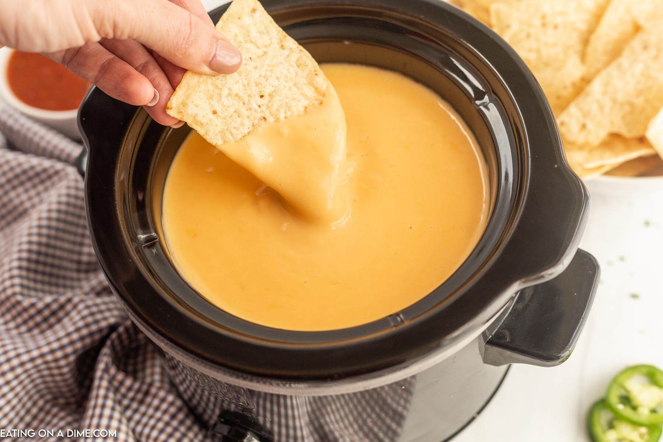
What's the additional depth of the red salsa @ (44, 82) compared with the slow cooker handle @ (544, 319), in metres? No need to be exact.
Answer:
0.20 m.
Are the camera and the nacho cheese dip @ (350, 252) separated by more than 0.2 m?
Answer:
Yes.
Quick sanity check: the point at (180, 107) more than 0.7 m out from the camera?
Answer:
No.
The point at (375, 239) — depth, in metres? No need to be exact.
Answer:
0.43 m.
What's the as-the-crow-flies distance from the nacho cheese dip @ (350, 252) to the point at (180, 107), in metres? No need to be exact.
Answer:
0.10 m.
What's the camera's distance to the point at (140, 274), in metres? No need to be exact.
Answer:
0.39 m.
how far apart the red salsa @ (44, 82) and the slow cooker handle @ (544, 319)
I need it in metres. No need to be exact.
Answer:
0.37 m.
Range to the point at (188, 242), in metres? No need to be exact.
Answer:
0.44 m.
